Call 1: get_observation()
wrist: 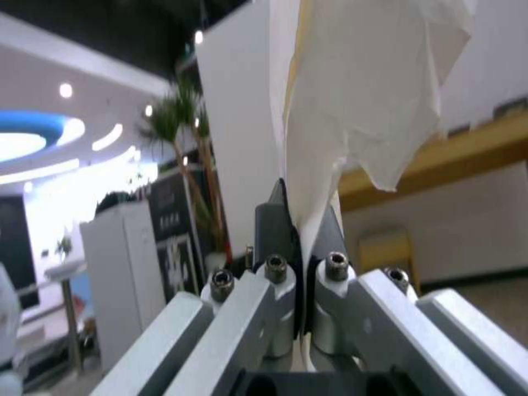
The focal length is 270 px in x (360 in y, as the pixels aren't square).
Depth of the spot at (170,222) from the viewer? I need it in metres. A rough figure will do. approx. 2.8 m
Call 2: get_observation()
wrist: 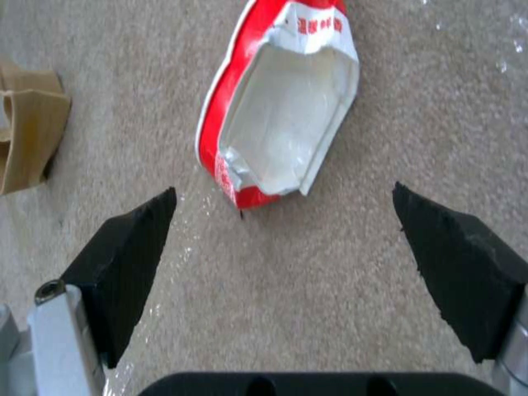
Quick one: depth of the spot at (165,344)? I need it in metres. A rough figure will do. approx. 0.3 m
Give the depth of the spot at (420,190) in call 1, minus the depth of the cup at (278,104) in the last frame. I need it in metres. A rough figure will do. 1.8 m
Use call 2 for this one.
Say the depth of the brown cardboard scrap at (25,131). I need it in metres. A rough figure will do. approx. 0.4 m
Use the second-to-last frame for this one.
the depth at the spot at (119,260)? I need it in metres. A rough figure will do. approx. 1.9 m
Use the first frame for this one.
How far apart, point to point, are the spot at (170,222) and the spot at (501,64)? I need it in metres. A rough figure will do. approx. 2.9 m
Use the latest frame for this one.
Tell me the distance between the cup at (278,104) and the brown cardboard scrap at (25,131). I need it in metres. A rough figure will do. approx. 0.4 m
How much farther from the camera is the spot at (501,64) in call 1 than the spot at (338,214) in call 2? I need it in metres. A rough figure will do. 1.5 m
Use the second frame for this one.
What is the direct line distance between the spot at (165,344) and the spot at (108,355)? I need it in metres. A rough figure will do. approx. 0.2 m
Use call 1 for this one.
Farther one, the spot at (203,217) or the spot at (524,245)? the spot at (203,217)
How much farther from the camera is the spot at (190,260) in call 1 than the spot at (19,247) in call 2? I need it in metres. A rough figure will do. 2.0 m
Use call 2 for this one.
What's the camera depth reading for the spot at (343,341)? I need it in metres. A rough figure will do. approx. 0.2 m
